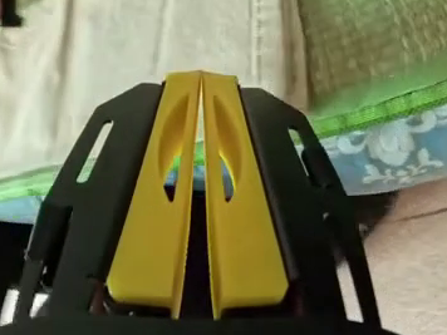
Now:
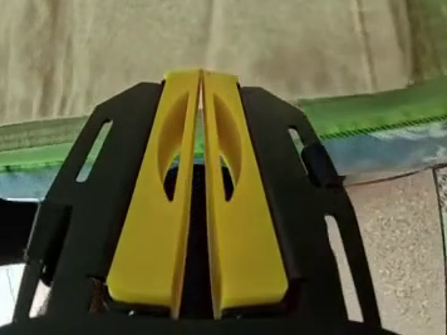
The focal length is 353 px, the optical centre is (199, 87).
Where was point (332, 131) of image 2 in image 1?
hidden
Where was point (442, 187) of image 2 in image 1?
out of view
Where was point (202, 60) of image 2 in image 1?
hidden
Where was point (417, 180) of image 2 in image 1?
out of view
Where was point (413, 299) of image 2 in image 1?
out of view
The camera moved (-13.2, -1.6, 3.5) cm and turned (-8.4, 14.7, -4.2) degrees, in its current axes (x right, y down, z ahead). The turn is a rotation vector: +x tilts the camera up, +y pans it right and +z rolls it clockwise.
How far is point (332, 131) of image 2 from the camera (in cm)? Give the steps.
In image 1: hidden, so can't triangulate
Depth by eye ≈ 23.8 cm
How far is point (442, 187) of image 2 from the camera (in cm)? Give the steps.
In image 1: out of view, so can't triangulate
Depth by eye ≈ 72.1 cm
